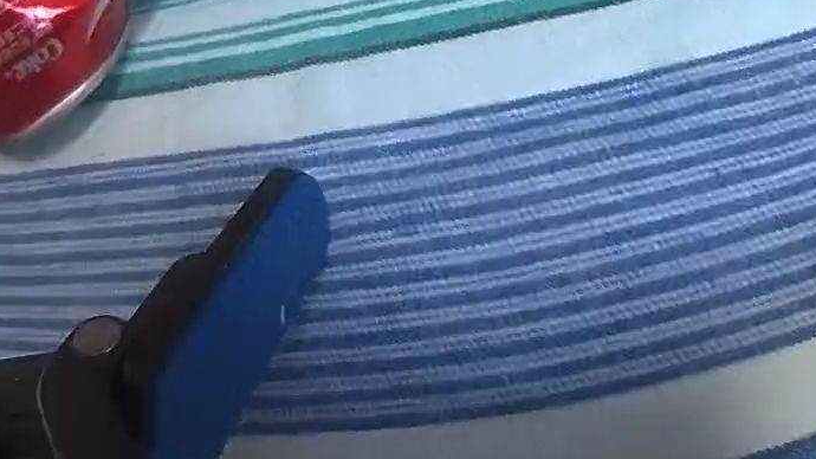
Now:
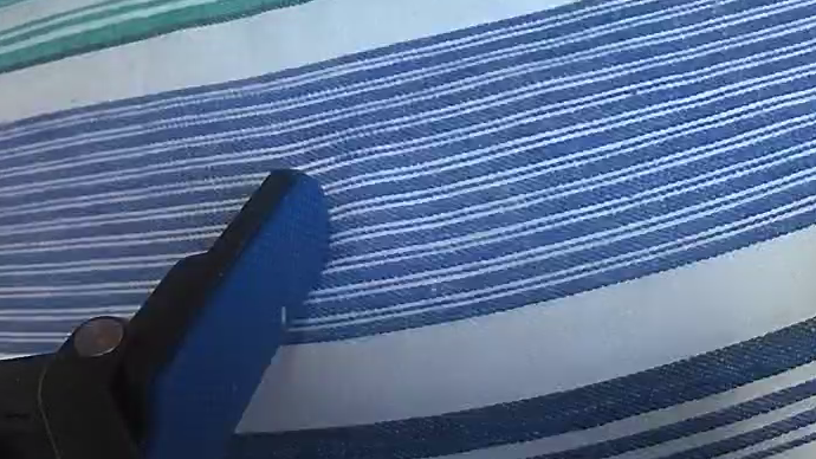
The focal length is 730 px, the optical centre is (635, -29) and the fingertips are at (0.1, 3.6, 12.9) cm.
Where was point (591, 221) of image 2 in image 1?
[671, 308]
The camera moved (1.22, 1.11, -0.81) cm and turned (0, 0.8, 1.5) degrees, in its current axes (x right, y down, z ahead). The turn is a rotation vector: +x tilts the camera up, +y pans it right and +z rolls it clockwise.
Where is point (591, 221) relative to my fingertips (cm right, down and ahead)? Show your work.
Match in image 1: (671, 308)
Lens distortion: too large to triangulate
Depth by eye: about 10.8 cm
Right of the camera: about -0.7 cm
Down from the camera: about 3.9 cm
From the fingertips = (right, down, depth) - fingertips = (-0.7, 3.9, 10.8) - (0.1, 3.6, 12.9) = (-0.8, 0.3, -2.1) cm
If I closed now, would that point be between the fingertips? yes
